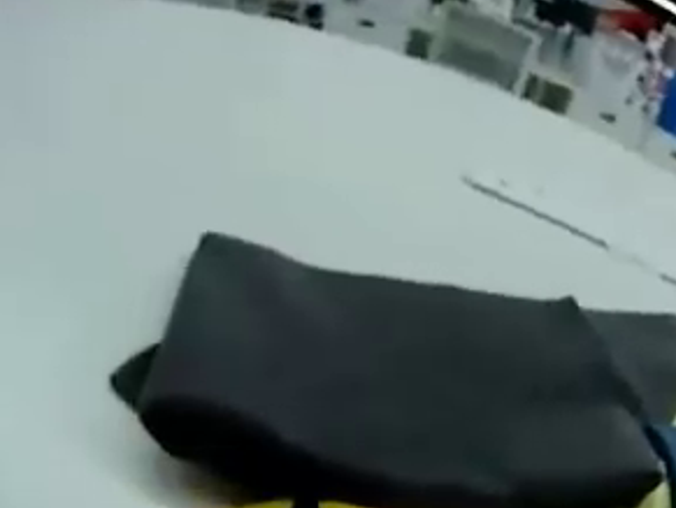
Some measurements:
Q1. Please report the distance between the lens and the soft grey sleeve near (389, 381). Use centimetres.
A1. ~16.0 cm.

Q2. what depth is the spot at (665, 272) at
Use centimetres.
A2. ~35.3 cm.

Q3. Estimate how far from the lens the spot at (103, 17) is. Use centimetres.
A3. ~70.5 cm.

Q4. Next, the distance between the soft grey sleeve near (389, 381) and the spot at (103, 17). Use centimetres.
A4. ~81.9 cm.

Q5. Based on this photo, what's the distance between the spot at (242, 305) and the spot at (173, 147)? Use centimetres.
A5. ~17.3 cm.

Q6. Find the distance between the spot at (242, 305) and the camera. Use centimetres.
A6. ~17.0 cm.

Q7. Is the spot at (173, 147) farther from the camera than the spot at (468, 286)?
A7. Yes.

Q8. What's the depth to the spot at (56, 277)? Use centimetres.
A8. ~17.4 cm.

